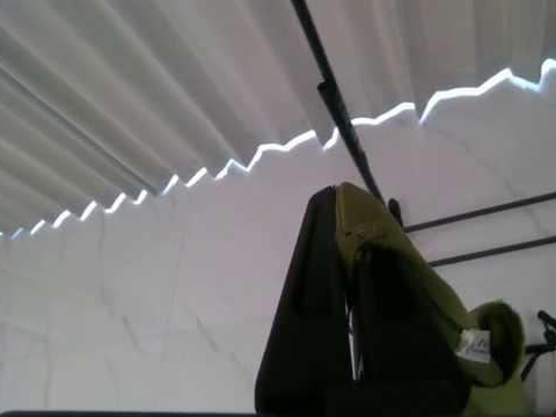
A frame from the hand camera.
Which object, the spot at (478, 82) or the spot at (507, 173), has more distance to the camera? spot at (478, 82)
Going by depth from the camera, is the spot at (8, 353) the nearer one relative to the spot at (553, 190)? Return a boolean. false
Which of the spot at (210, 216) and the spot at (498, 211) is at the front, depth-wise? spot at (498, 211)
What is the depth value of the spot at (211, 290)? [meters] 1.51
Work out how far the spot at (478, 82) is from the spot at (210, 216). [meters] 1.23
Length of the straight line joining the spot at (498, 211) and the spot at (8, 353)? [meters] 2.20
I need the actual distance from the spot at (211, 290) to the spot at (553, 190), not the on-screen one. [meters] 1.25
